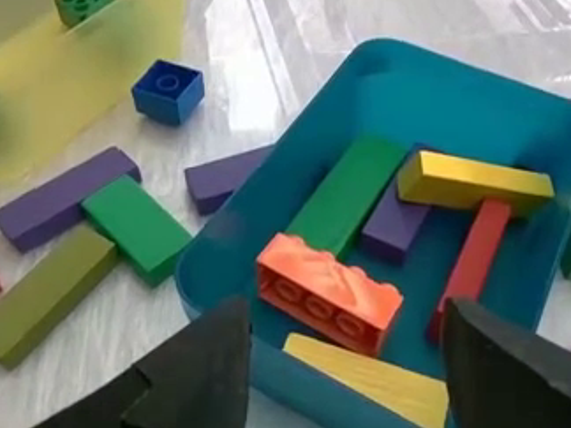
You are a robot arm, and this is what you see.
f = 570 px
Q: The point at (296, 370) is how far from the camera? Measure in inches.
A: 7.8 in.
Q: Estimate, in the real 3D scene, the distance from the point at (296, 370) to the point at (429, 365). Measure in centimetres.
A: 8.8 cm.
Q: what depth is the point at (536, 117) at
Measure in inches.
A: 11.4 in.
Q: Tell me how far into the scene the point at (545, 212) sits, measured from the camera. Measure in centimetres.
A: 28.1 cm.
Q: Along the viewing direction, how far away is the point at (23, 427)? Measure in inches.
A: 9.4 in.
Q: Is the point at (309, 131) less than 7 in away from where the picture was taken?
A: No.
